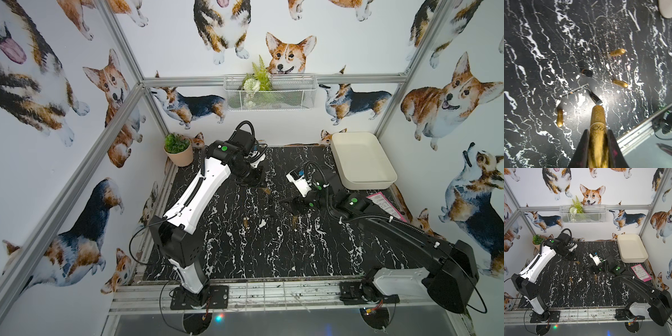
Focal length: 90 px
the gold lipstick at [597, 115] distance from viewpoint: 12 centimetres
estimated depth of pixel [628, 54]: 34 centimetres
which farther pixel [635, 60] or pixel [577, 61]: Pixel [635, 60]
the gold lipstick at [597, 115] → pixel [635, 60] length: 32 centimetres
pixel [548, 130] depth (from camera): 32 centimetres
